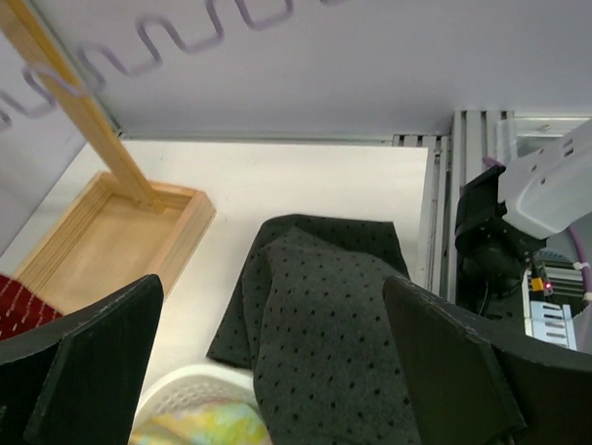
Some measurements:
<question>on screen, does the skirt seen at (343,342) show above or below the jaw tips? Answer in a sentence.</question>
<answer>The skirt seen at (343,342) appears below the jaw tips in the photo.</answer>
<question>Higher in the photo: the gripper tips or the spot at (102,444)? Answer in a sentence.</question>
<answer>The gripper tips are higher in the photo.</answer>
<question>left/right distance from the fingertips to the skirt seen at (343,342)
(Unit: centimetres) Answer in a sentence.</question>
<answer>The off-center distance of the skirt seen at (343,342) from the gripper centerline is 5.5 cm right.</answer>
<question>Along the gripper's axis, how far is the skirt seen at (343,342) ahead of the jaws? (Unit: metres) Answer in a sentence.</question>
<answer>The gripper's remaining advance to be level with the skirt seen at (343,342) is 0.061 m.</answer>
